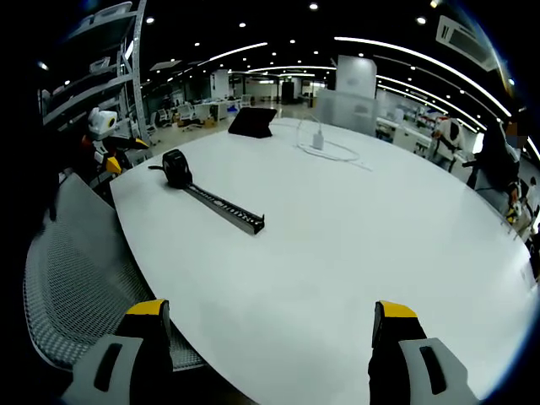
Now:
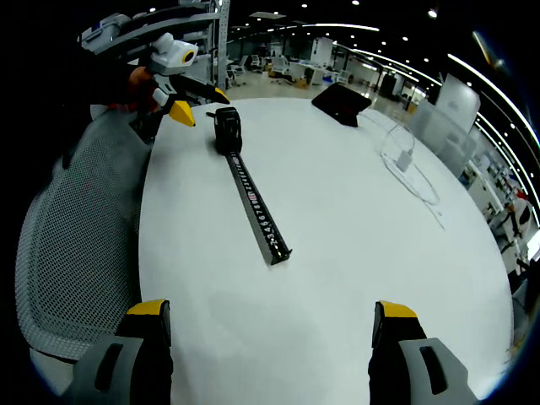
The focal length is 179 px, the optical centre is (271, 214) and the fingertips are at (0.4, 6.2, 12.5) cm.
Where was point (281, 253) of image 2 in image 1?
[257, 222]
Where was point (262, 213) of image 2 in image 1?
[231, 208]
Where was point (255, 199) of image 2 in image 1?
[221, 203]
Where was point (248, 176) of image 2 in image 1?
[208, 193]
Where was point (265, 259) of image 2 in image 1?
[248, 233]
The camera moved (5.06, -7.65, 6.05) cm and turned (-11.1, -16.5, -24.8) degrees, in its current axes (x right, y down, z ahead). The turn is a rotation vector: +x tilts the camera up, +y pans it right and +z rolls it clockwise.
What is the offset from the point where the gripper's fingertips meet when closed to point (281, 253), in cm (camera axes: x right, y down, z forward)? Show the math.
Same point in image 1: (257, 222)
Lens distortion: small
With the camera's turn undone = (257, 222) rotated by (11.1, 16.5, 24.8) degrees = (313, 192)
Parallax in y = 192 − 253 = -61 px
Pixels from centre = 192 − 214 = -22 px
Depth = (focal length × move down − pixels from centre × move ahead) / parallax = (179 × (-7.65) − (-22) × 6.05) / (-61) = (-1369.35 − (-133.1)) / (-61) = -1236.25 / (-61) = 20.3 cm
Right of the camera = (x − centre x) × depth / focal length = (281 − 271) × 20.3 / 179 = 1.1 cm
Down from the camera = (y − centre y) × depth / focal length = (253 − 214) × 20.3 / 179 = 4.4 cm
Offset = (right, down, depth) − fingertips = (1.1, 4.4, 20.3) − (0.4, 6.2, 12.5) = (0.7, -1.8, 7.8) cm
Would closing now pinch that exact spot? no
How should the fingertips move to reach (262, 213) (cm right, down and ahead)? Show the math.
Same point in image 1: (231, 208)
Lens distortion: small
With the camera's turn undone = (231, 208) rotated by (11.1, 16.5, 24.8) degrees = (295, 168)
Parallax in y = 168 − 213 = -45 px
Pixels from centre = 168 − 214 = -46 px
Depth = (focal length × move down − pixels from centre × move ahead) / parallax = (179 × (-7.65) − (-46) × 6.05) / (-45) = (-1369.35 − (-278.3)) / (-45) = -1091.05 / (-45) = 24.2 cm
Right of the camera = (x − centre x) × depth / focal length = (262 − 271) × 24.2 / 179 = -1.2 cm
Down from the camera = (y − centre y) × depth / focal length = (213 − 214) × 24.2 / 179 = -0.1 cm
Offset = (right, down, depth) − fingertips = (-1.2, -0.1, 24.2) − (0.4, 6.2, 12.5) = (-1.6, -6.3, 11.7) cm
Would closing now pinch that exact spot? no
